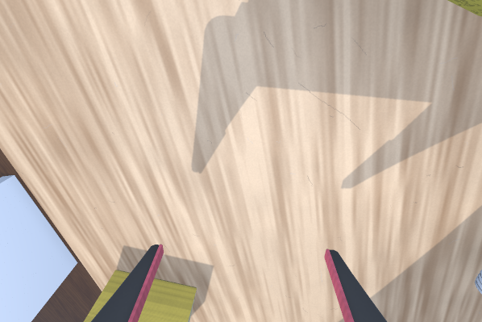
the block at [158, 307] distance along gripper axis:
1.4 cm.
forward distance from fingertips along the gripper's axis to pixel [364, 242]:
2.3 cm.
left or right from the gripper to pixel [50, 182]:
Left.
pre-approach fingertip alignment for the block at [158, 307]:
5.2 cm to the left, 6.7 cm down.
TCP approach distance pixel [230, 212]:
2.8 cm.
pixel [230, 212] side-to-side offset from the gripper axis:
0.8 cm to the left.
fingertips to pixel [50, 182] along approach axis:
3.5 cm.
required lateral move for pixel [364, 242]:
Right.
